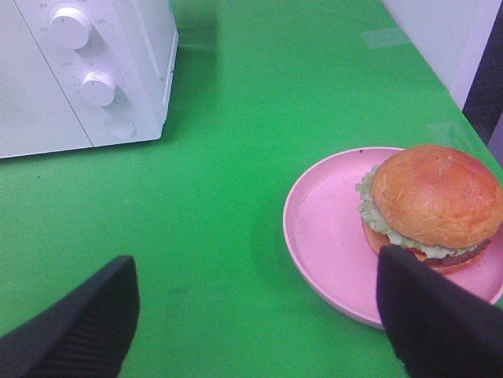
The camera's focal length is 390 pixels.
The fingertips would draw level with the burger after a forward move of seventeen centimetres.
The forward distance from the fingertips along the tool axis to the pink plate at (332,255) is twenty-four centimetres.
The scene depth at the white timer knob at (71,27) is thirty-nine centimetres.
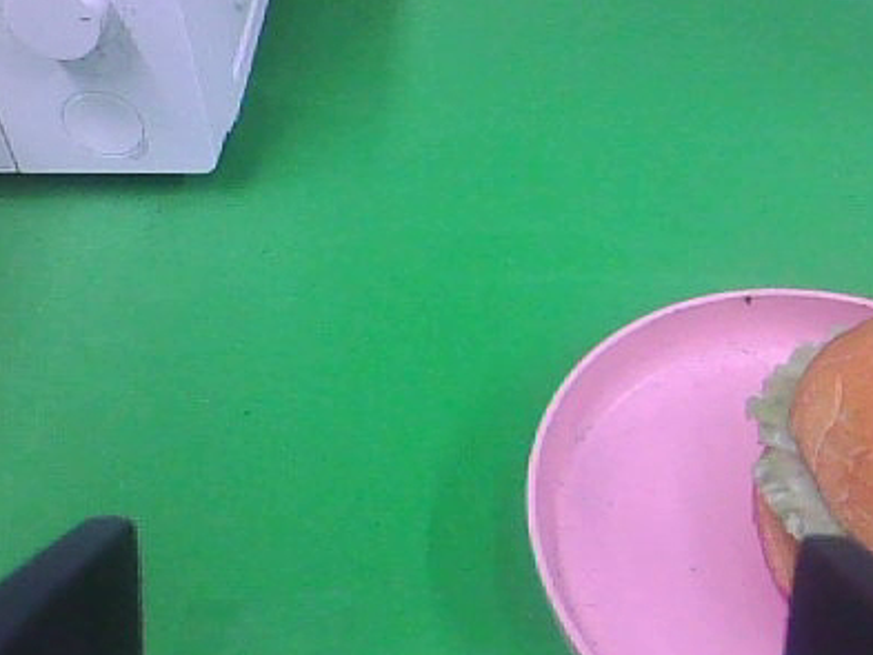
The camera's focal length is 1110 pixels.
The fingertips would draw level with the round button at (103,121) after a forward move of thirty-nine centimetres.
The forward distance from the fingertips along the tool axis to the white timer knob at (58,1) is thirty-five centimetres.
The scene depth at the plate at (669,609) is thirty-eight centimetres.
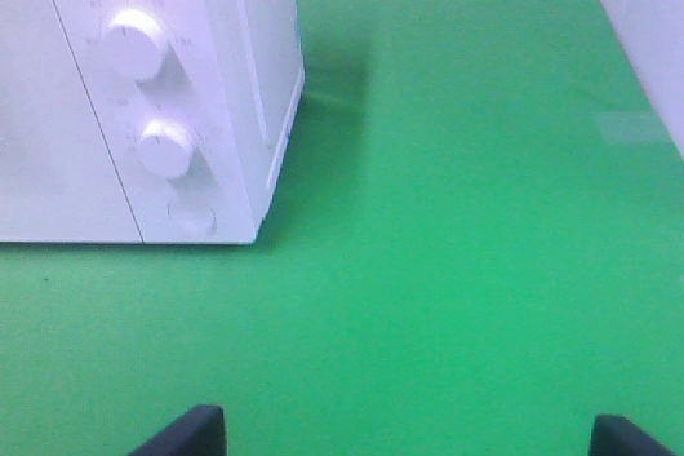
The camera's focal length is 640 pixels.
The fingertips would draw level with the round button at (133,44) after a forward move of thirty-two centimetres.
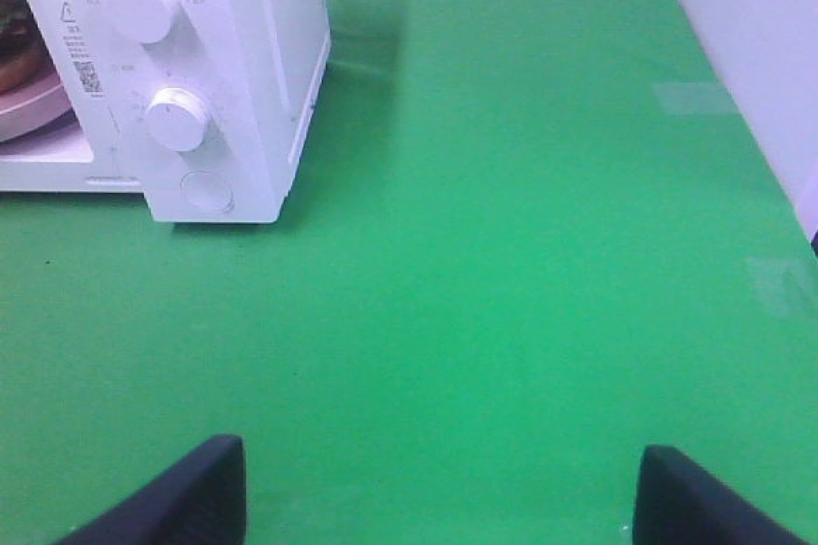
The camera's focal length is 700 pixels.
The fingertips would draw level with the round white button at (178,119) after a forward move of thirty-five centimetres.
